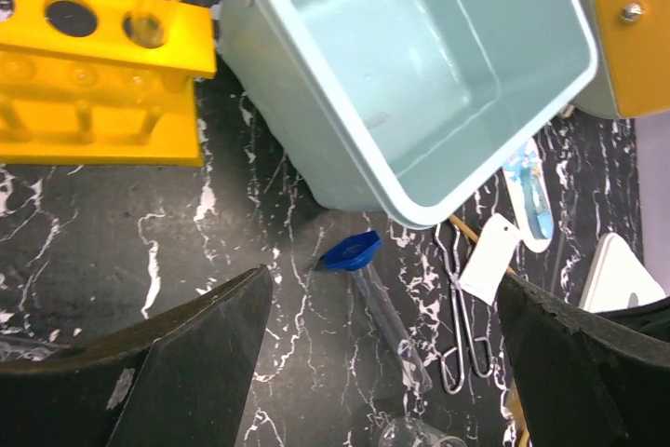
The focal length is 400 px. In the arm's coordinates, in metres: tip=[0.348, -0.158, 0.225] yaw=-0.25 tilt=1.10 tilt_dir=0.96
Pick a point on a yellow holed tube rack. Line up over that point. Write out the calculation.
Yellow holed tube rack: pixel (97, 90)
Going straight down, the gripper lands at: (234, 272)
Gap right in the image ≈ -0.098 m
Gap up in the image ≈ 0.121 m
Image right, in the arm's axes = (cos(yaw), sin(yaw)) = (cos(-0.25), sin(-0.25)) = (0.969, -0.247)
Image up, in the arm's axes = (-sin(yaw), cos(yaw)) = (0.247, 0.969)
Move = gap right × image right + gap up × image up = -0.098 × (0.969, -0.247) + 0.121 × (0.247, 0.969) = (-0.065, 0.141) m
Target = tip + move = (0.348, -0.158) + (-0.065, 0.141) = (0.283, -0.017) m
Length of the move = √((-0.065)² + 0.141²) = 0.155 m
Lined up to begin with (within 0.02 m)? 0.155 ≥ 0.02, so no
